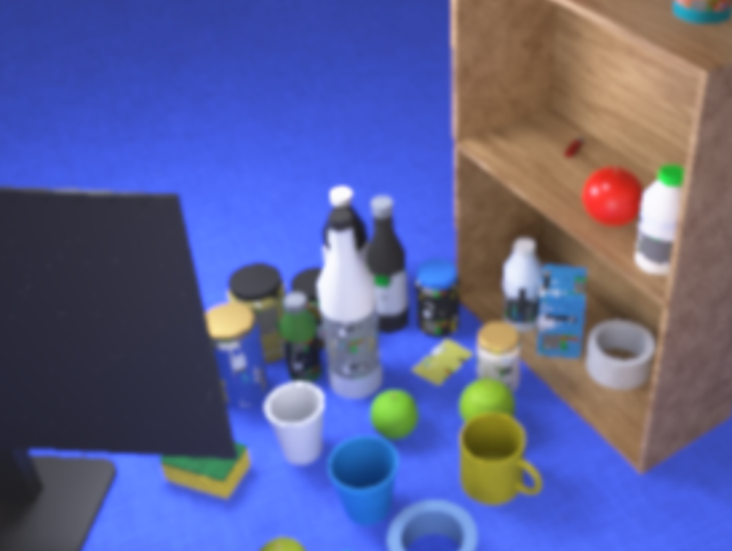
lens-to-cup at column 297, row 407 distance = 1.3 meters
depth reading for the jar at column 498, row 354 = 1.3 meters
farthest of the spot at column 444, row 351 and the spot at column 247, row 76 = The spot at column 247, row 76
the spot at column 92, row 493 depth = 1.3 meters
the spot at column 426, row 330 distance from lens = 1.5 meters
